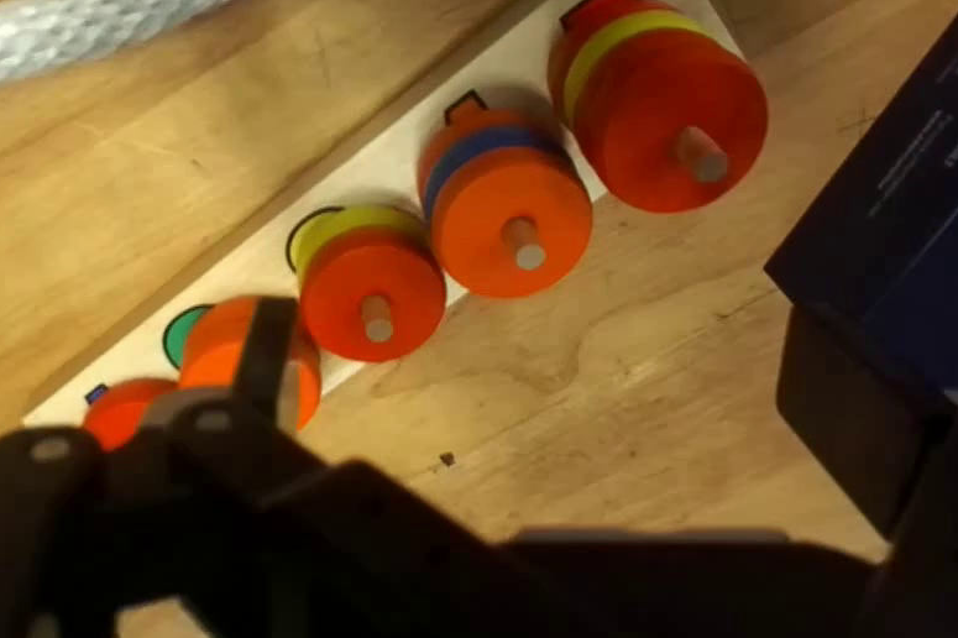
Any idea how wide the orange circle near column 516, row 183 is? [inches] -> roughly 1.5 inches
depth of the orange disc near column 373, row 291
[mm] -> Roughly 224 millimeters.
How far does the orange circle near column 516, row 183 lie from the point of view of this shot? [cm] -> About 20.3 centimeters from the camera.
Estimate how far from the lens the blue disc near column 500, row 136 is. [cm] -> About 21.1 centimeters.
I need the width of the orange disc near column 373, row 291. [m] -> I'd say 0.036 meters.
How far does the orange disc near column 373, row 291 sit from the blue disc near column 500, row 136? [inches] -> Somewhere around 1.9 inches.
